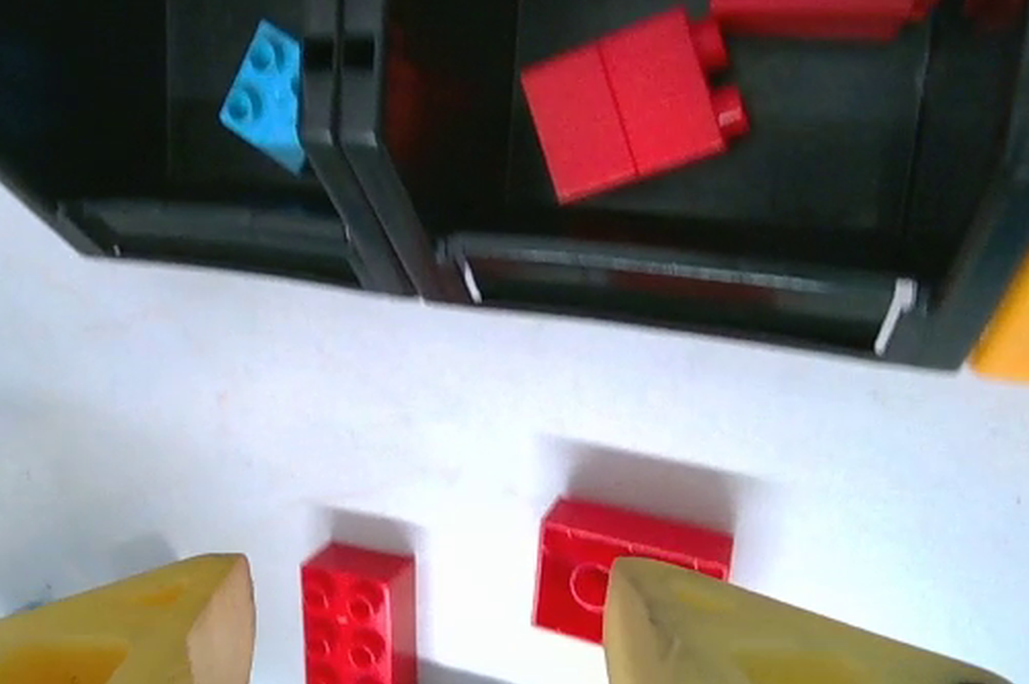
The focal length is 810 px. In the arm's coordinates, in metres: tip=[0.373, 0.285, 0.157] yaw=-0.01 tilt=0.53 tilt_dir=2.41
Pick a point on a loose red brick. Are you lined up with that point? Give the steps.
Loose red brick: at (359, 629)
Going straight down, the gripper lands at: (633, 371)
Error right in the image ≈ -0.077 m
Error up in the image ≈ -0.086 m
Image right, in the arm's axes = (cos(yaw), sin(yaw)) = (cos(-0.01), sin(-0.01)) = (1.000, -0.010)
Image up, in the arm's axes = (-sin(yaw), cos(yaw)) = (0.010, 1.000)
Move = error right × image right + error up × image up = -0.077 × (1.000, -0.010) + (-0.086) × (0.010, 1.000) = (-0.078, -0.085) m
Goal = tip + move = (0.373, 0.285) + (-0.078, -0.085) = (0.295, 0.200) m
Distance to move = √((-0.078)² + (-0.085)²) = 0.115 m
Lined up (within 0.02 m)? 0.115 ≥ 0.02, so no
